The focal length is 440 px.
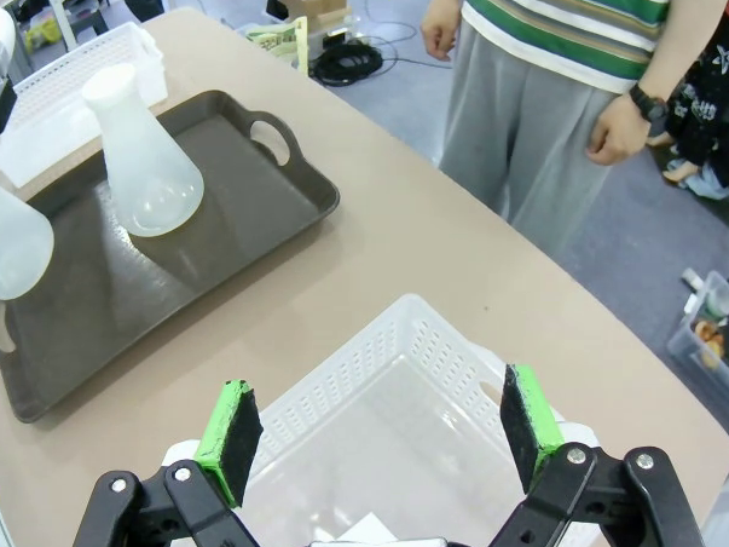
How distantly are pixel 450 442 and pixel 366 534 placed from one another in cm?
9.7

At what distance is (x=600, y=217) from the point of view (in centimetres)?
162.2

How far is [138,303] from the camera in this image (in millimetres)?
386

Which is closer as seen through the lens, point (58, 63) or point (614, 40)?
point (614, 40)

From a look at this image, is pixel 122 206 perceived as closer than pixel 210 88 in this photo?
Yes

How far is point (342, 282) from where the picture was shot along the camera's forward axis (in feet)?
1.33

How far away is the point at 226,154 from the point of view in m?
0.50

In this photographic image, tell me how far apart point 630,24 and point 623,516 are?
0.61 m

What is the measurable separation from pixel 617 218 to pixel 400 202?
1553mm

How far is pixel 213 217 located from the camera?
0.44m

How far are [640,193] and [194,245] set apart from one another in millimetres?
1944

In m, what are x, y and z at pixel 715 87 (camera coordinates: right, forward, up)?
(1.531, 1.356, 0.828)

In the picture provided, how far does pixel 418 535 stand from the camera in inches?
11.22

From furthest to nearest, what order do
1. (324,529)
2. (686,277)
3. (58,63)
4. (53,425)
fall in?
(686,277) > (58,63) > (53,425) > (324,529)

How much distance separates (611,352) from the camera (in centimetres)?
36.4

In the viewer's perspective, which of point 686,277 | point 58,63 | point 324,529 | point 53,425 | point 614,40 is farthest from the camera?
point 686,277

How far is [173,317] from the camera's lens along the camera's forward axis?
0.36 m

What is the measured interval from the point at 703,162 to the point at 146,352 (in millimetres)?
2308

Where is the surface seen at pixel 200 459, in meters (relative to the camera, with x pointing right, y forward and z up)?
(-0.042, 0.099, -0.046)

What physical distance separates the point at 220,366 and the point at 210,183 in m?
0.22

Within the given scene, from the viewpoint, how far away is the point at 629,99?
51.1 centimetres

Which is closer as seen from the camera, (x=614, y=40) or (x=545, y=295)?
(x=545, y=295)

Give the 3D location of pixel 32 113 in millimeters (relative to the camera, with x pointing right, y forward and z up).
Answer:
(-517, 510, 251)
